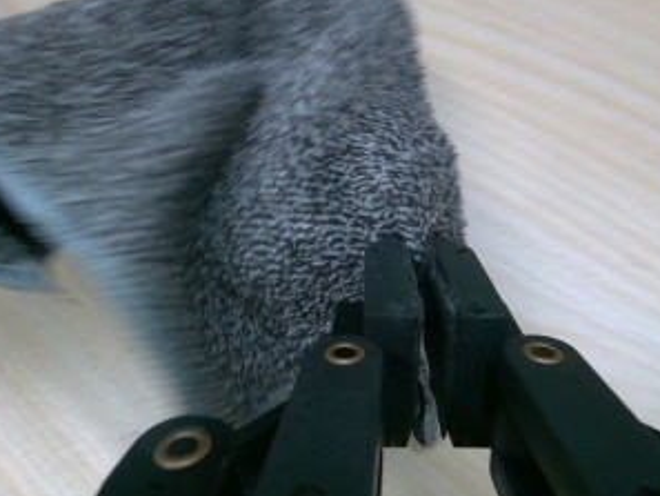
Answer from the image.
Need the closer of the cloth at (236, 167) and the point at (561, 483) to the camera. Answer in a sentence.
The point at (561, 483) is closer.
depth from camera for the point at (501, 279)
Answer in a sentence.
It's about 0.153 meters away.
Say the depth of the point at (212, 339). Tell me briefly.
Roughly 0.111 meters from the viewpoint.
What depth would a depth sensor at the camera report for the point at (321, 70)? Answer in a sentence.
It's about 0.110 meters away.
What depth would a depth sensor at the camera report for the point at (270, 294)? Tell me briefly.
Estimated at 0.099 meters.
